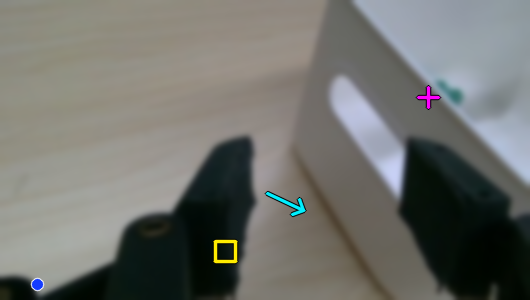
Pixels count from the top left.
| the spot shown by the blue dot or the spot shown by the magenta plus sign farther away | The spot shown by the blue dot. |
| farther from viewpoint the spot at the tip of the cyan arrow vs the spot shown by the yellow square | The spot at the tip of the cyan arrow. |
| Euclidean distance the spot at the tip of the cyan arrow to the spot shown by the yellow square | 190 mm. |
